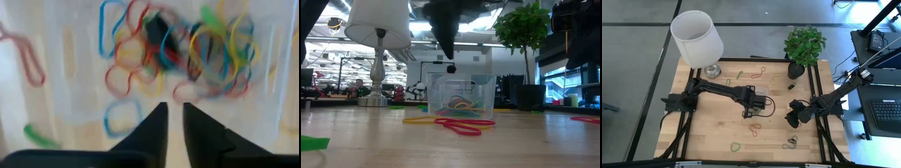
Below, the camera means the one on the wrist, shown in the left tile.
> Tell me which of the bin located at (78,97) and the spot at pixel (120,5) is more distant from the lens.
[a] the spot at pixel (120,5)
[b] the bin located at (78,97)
[b] the bin located at (78,97)
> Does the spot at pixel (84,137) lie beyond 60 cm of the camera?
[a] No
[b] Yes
[a] No
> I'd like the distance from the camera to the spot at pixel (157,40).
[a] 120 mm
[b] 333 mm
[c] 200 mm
[c] 200 mm
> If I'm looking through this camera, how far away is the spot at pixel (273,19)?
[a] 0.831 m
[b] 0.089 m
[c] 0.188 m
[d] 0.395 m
[c] 0.188 m
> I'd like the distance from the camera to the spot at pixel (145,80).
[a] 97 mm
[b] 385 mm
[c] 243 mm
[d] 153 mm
[c] 243 mm
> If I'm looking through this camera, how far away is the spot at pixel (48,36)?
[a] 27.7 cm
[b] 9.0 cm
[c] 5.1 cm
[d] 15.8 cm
[a] 27.7 cm
